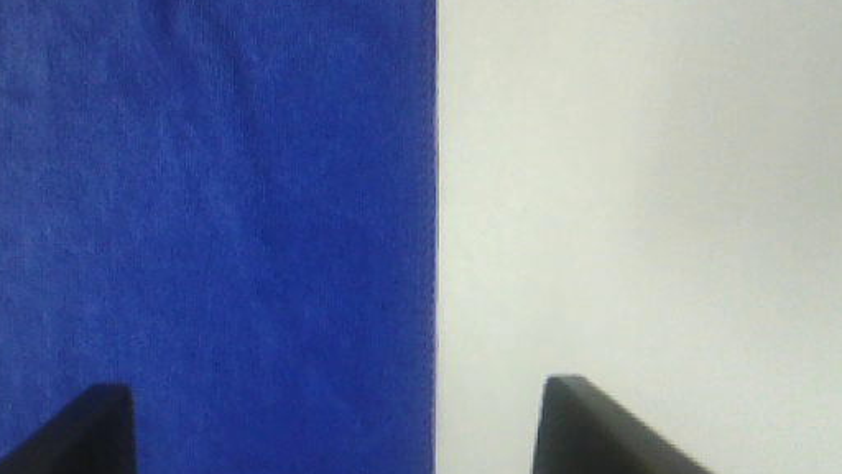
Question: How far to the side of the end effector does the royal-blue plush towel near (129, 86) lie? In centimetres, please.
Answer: 7.5 to the left

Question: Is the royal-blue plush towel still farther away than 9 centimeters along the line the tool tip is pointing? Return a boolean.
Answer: True

